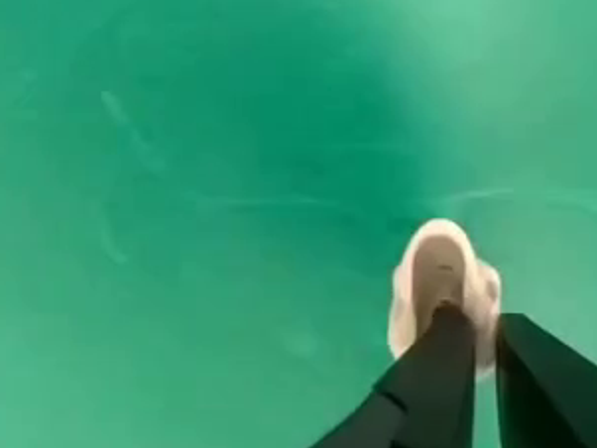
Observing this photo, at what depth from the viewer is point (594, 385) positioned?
73 millimetres

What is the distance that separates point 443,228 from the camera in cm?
12.8

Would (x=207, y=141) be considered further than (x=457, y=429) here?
Yes

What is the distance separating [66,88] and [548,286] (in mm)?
101

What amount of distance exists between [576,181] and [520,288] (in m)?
0.03

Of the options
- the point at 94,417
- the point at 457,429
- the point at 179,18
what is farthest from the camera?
the point at 94,417

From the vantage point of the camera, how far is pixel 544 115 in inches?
4.76

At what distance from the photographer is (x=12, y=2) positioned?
120 mm

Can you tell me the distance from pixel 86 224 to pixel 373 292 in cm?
5.6

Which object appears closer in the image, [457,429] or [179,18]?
[457,429]

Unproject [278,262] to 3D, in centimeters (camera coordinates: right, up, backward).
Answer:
(-0.3, -0.8, -13.1)

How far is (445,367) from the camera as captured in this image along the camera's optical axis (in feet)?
0.27

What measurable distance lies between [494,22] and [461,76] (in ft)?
0.04

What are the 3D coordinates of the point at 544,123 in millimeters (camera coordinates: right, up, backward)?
(49, 20, -121)

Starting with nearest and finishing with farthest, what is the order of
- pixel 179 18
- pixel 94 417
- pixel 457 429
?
pixel 457 429 → pixel 179 18 → pixel 94 417

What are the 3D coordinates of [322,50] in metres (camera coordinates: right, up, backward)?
(0.005, 0.032, -0.120)

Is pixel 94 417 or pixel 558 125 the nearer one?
pixel 558 125

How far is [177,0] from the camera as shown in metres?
0.12

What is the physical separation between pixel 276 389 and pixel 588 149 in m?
0.08

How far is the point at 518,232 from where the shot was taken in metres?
0.13

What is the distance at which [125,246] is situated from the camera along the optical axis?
132mm

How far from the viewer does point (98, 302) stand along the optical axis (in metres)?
0.14

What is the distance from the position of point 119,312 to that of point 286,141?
0.155ft
